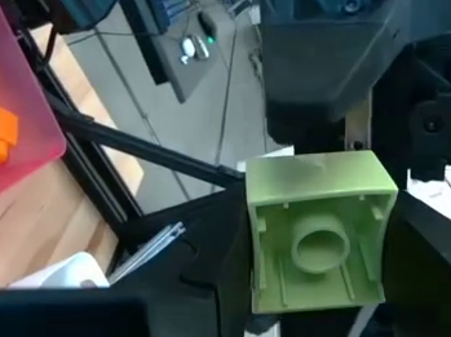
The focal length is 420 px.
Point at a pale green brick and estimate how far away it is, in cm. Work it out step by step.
Location: (321, 229)
Edges: (320, 153), (327, 308)
Span in the image = sqrt((327 - 320)**2 + (308 - 153)**2) = 155 px
Physical span ~ 3.6 cm
Distance = focal length * physical span / span in the image = 420 * 3.6 / 155 = 9.8 cm
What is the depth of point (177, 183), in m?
3.09
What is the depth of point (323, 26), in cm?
9.6
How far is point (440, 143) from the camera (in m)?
0.15
